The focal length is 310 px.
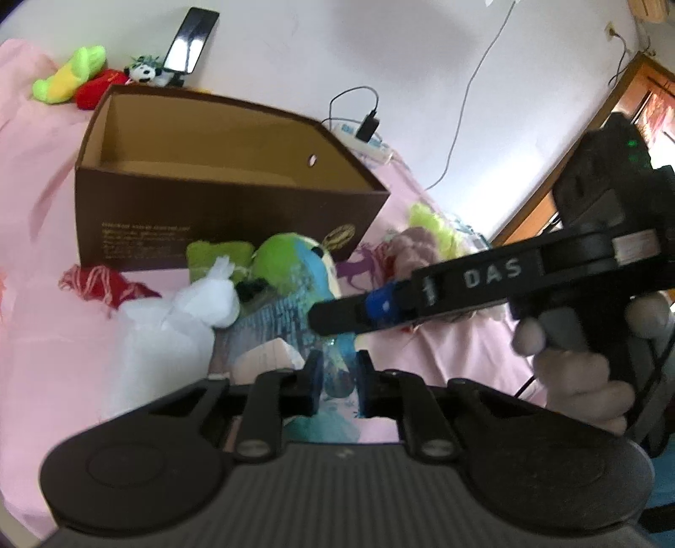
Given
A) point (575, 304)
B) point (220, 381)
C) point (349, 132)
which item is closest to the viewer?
point (220, 381)

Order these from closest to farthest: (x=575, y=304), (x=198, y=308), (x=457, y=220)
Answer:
1. (x=575, y=304)
2. (x=198, y=308)
3. (x=457, y=220)

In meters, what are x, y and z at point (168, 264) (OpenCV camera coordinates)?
(-0.162, -0.014, 0.254)

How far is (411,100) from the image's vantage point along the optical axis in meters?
0.82

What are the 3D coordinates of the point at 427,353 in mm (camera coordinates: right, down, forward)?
(97, 90, 365)

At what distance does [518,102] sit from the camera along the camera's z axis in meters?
0.92

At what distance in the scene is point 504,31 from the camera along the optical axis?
66.7cm

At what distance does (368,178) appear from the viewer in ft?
1.23

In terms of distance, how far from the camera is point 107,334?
187mm

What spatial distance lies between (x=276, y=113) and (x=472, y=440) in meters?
0.46

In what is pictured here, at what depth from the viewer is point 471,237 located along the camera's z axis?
3.442 feet

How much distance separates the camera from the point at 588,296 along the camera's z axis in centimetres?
11.1

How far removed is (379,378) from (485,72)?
3.553 ft

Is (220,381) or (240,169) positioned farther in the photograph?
(240,169)

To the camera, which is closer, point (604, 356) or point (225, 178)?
point (604, 356)

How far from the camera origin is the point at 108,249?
0.20 metres

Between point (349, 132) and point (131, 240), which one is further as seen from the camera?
point (349, 132)

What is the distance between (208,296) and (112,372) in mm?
81

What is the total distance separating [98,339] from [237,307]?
119mm

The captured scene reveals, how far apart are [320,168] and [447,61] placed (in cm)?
65.8

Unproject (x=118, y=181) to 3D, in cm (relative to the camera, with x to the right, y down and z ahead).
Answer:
(-15.6, -6.7, 16.6)

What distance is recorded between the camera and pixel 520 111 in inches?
37.63

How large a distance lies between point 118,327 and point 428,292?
17.5cm
